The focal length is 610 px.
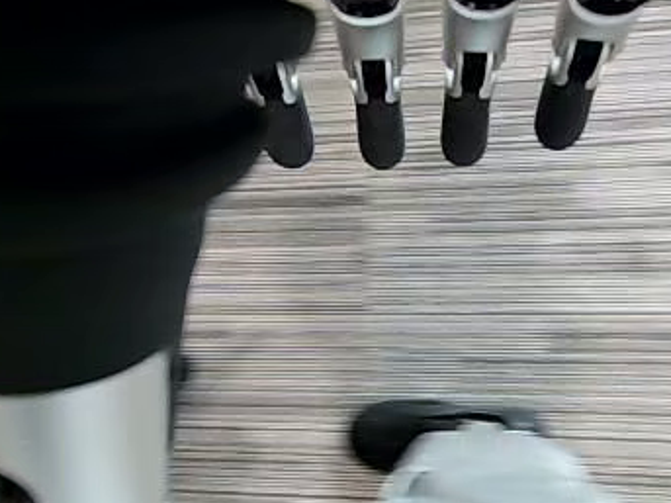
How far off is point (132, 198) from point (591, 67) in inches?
5.38

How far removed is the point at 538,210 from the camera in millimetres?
589

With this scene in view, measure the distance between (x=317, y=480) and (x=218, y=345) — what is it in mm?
169

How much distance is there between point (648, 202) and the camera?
22.39 inches

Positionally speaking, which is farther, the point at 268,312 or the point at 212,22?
the point at 268,312

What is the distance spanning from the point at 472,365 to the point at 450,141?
0.401 metres

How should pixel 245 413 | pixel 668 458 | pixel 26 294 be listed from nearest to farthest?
pixel 26 294 < pixel 668 458 < pixel 245 413

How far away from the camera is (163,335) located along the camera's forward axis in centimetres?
6.0

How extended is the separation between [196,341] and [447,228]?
0.282 m

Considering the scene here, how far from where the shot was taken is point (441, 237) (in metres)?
0.605

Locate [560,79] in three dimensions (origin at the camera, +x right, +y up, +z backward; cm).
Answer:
(5.6, 4.3, -15.7)

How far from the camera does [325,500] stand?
22.67 inches

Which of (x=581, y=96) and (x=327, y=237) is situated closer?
(x=581, y=96)

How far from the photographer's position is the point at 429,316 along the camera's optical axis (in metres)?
0.590

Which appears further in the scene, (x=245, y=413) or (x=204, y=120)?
(x=245, y=413)

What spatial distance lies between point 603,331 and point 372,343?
21.2 cm

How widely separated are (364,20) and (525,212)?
1.609 feet

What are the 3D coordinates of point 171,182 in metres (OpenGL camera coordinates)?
(-0.013, 0.005, -0.048)

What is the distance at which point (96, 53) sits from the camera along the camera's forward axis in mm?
41

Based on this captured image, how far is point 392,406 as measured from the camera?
1.870 feet

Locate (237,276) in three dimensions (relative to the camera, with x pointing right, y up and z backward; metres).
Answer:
(-0.102, -0.027, -0.645)

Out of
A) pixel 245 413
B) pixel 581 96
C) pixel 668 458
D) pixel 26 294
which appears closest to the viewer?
pixel 26 294

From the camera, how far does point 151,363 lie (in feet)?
0.196
